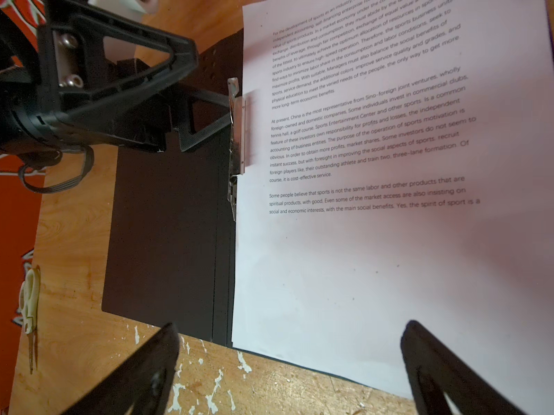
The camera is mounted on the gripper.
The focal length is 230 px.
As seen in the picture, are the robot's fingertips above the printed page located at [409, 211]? No.
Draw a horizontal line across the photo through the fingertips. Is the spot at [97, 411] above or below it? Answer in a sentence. In the photo, the spot at [97, 411] is below the fingertips.
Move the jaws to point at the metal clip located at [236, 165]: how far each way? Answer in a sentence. Shift 50 mm left and 16 mm up.
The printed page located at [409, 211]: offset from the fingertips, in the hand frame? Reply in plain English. 76 mm right, 15 mm up and 67 mm forward in the hand's frame.
